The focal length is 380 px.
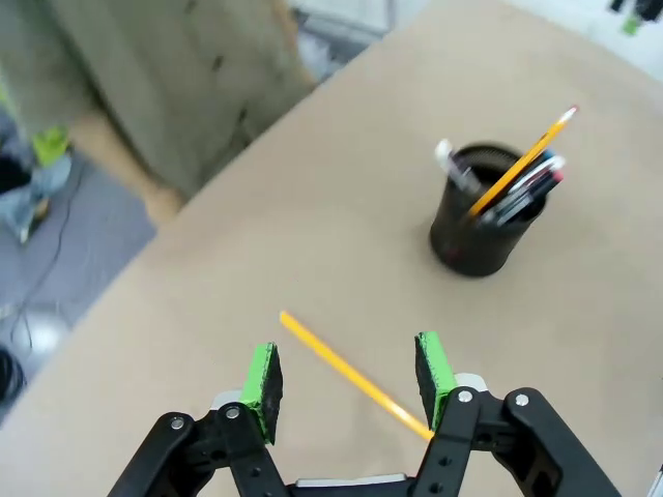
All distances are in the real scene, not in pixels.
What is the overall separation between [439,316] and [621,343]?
19.8 centimetres

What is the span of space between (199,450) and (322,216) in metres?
0.30

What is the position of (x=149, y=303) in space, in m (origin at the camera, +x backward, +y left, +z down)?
(-0.343, 0.181, 0.050)

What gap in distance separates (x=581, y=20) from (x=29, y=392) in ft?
6.04

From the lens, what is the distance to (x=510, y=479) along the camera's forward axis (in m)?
0.25

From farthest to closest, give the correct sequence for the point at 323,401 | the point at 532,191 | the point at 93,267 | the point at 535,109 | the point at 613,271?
1. the point at 93,267
2. the point at 535,109
3. the point at 613,271
4. the point at 323,401
5. the point at 532,191

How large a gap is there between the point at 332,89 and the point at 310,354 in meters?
0.34

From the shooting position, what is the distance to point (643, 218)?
0.34m

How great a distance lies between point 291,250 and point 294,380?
123 mm

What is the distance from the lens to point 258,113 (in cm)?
55.8

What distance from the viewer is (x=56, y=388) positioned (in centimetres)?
30.5

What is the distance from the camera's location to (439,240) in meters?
0.33

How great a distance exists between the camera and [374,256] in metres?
0.35

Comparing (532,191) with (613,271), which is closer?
(532,191)

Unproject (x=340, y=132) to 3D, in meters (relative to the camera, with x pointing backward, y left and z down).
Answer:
(-0.423, -0.011, -0.143)

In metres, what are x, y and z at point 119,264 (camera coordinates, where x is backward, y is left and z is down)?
(-1.393, 0.880, 0.044)

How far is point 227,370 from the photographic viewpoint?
1.016 ft

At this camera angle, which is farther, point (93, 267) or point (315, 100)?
point (93, 267)

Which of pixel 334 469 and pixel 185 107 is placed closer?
pixel 334 469

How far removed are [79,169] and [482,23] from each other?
6.577 ft

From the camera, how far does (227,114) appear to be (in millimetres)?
516

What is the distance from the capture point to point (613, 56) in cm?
49.9

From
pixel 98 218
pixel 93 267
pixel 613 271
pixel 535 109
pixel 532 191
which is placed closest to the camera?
pixel 532 191
